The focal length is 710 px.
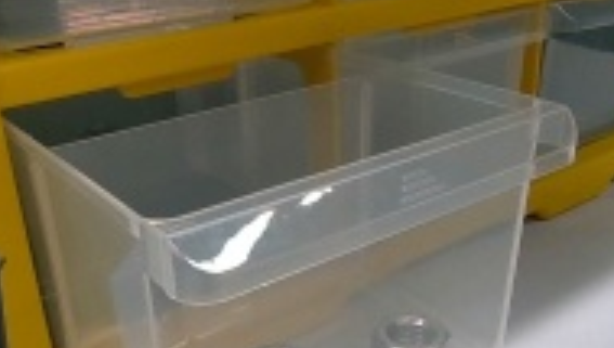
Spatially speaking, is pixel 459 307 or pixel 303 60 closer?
pixel 459 307

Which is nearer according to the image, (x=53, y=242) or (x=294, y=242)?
(x=294, y=242)

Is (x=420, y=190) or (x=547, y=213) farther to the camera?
(x=547, y=213)

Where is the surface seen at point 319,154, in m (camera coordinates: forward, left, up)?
(0.257, -0.004, 0.007)

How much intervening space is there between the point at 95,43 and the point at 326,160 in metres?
0.095

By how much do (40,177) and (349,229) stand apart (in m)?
0.083

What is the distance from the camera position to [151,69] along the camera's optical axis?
0.682 feet

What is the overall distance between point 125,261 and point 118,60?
3.13 inches

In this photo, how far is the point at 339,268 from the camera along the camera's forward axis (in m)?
0.170

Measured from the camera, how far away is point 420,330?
7.61 inches

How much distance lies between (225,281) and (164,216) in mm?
106

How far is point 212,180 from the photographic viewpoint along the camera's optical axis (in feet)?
0.778

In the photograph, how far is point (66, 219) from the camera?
16.8 centimetres

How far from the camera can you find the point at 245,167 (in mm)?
242

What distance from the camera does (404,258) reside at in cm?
18.1

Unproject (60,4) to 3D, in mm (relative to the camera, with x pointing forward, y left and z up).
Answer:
(193, 68, 47)

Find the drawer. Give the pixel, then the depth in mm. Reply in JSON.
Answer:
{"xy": [381, 313], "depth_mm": 183}

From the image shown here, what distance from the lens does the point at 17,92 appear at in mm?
184
